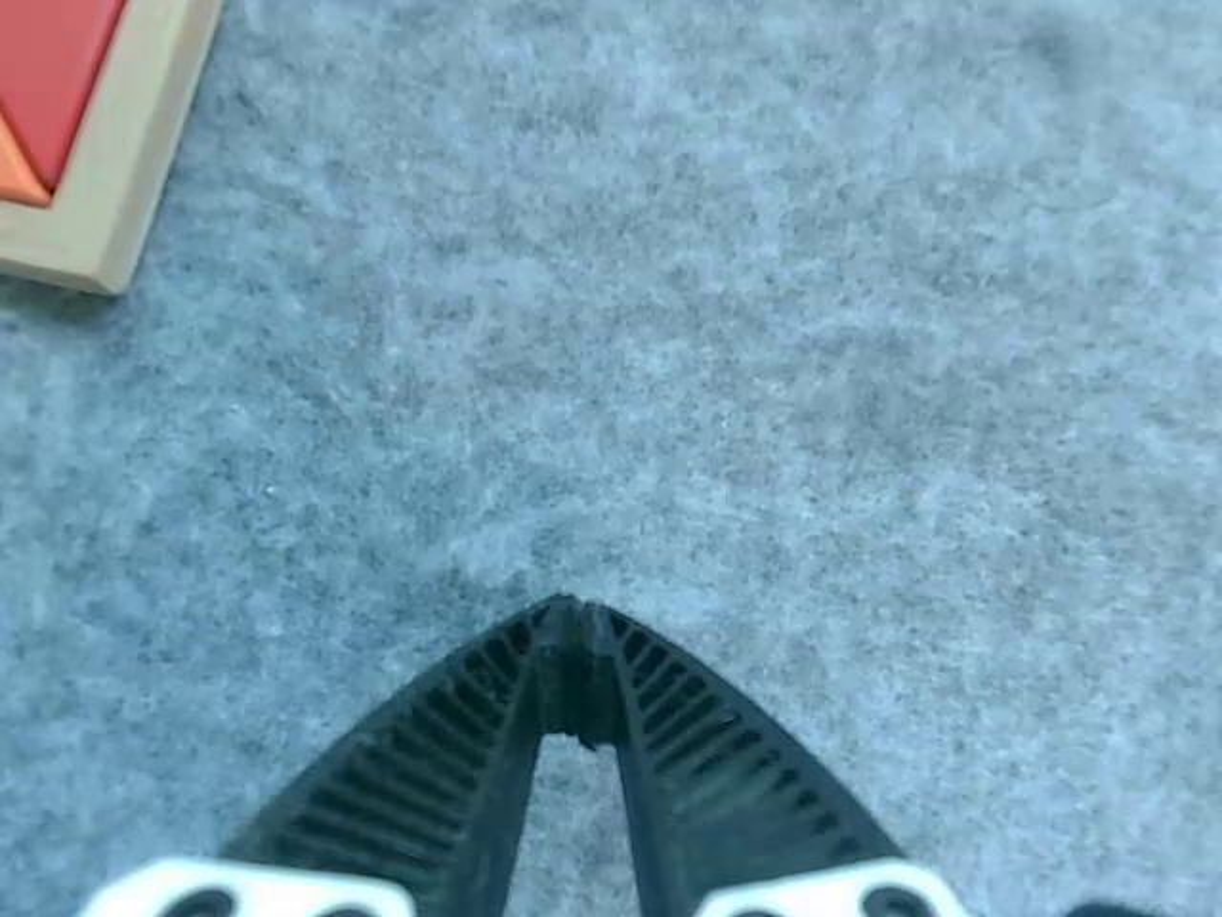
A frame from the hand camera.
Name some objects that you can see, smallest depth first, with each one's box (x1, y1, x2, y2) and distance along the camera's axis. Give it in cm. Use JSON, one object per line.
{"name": "orange puzzle block", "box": [0, 0, 221, 294], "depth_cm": 13.8}
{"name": "red puzzle block", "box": [0, 0, 126, 189], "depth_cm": 13.8}

